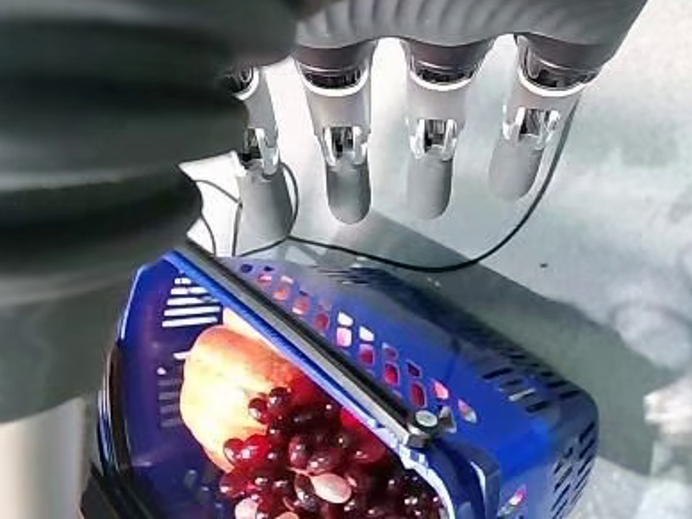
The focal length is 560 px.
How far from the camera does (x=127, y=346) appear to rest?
60.2cm

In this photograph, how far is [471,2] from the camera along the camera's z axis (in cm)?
8.4

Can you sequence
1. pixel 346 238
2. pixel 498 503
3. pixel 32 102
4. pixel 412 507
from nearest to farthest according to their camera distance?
pixel 32 102, pixel 498 503, pixel 412 507, pixel 346 238

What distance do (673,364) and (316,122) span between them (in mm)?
517

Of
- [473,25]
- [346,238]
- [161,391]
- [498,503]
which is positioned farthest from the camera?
[346,238]

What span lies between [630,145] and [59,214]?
0.613 metres

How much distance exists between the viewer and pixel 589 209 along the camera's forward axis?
1.952 ft

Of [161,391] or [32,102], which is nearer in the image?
[32,102]

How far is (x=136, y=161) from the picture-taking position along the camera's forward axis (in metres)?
0.053

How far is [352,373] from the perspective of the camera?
12.63 inches

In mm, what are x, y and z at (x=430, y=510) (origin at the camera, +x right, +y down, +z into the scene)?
(77, 230, 490)

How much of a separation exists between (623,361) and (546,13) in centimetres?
56.1

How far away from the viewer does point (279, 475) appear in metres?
0.468

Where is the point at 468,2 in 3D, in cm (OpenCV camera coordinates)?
(1.7, -3.5, 8.4)

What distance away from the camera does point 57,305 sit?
2.03 inches

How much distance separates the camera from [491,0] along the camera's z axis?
84mm

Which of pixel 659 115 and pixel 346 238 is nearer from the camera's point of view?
pixel 659 115

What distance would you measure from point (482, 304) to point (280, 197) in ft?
1.794

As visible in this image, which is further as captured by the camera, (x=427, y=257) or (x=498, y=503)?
(x=427, y=257)

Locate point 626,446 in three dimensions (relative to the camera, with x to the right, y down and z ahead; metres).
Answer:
(0.296, 0.196, 0.563)

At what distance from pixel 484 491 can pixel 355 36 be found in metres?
0.247

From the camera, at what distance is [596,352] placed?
58.5cm

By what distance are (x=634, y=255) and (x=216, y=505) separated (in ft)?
1.640
